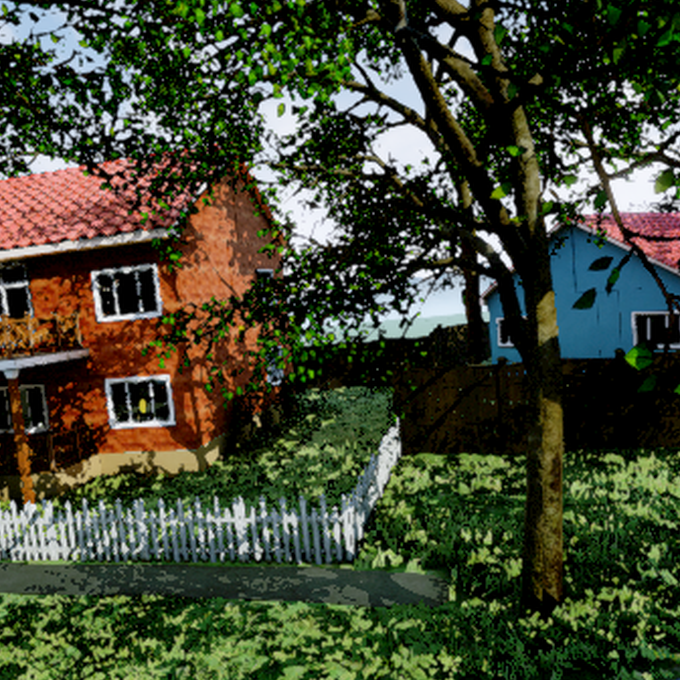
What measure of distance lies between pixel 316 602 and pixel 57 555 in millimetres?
5787

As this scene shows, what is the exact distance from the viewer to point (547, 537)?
905 cm

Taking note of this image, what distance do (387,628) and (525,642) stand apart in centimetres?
186

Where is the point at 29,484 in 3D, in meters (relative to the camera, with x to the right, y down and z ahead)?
(-7.62, 3.55, 15.35)

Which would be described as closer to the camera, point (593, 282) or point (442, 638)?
point (442, 638)

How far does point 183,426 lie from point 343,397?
1210 centimetres

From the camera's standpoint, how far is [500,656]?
821 cm

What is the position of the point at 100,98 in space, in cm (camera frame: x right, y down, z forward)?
(-342, -341, 914)

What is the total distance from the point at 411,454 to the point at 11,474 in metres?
10.6

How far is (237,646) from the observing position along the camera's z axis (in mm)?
8740

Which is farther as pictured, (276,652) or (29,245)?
(29,245)

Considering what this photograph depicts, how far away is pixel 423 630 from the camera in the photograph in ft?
28.4

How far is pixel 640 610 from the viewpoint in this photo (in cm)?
888

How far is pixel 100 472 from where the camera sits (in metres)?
18.1

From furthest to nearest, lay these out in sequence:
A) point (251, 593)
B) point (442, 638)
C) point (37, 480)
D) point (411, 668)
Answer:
point (37, 480)
point (251, 593)
point (442, 638)
point (411, 668)

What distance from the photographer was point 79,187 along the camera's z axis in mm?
20539

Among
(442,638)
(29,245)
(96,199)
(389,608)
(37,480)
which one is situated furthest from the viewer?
(96,199)

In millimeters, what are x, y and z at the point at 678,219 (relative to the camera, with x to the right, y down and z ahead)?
(15193, -5365, 30190)

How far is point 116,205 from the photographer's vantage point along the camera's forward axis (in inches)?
724

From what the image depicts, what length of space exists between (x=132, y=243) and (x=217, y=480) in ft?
22.0

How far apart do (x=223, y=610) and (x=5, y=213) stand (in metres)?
15.4

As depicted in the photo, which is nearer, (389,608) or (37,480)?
(389,608)

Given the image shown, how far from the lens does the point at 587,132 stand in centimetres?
394
